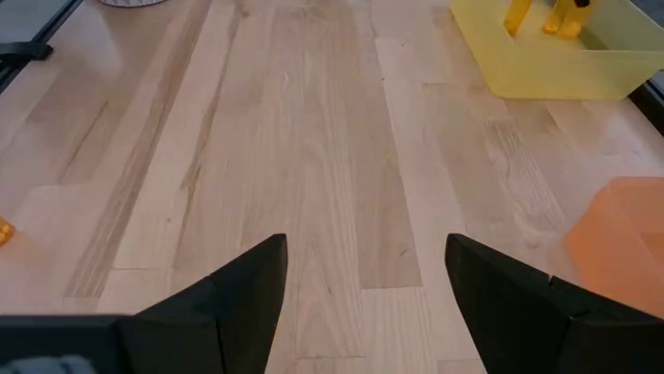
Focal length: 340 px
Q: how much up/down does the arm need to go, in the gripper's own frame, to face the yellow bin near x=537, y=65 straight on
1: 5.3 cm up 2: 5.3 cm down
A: 1
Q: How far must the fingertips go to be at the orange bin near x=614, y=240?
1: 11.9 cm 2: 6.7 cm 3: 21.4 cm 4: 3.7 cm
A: 3
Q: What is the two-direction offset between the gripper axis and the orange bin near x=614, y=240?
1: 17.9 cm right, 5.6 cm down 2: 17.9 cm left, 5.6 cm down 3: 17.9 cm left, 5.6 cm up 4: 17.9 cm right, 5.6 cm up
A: 1
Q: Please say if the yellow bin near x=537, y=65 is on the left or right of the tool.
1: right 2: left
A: 1
